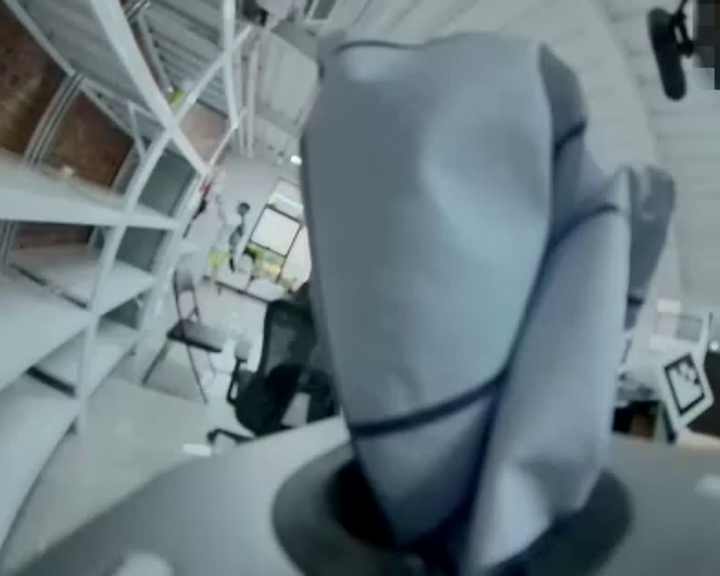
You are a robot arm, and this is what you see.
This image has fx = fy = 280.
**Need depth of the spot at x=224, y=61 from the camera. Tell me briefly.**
1.04 m from the camera.

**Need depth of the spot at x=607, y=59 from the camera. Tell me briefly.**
0.78 m from the camera.

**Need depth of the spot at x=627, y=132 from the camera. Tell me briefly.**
1.13 m from the camera.

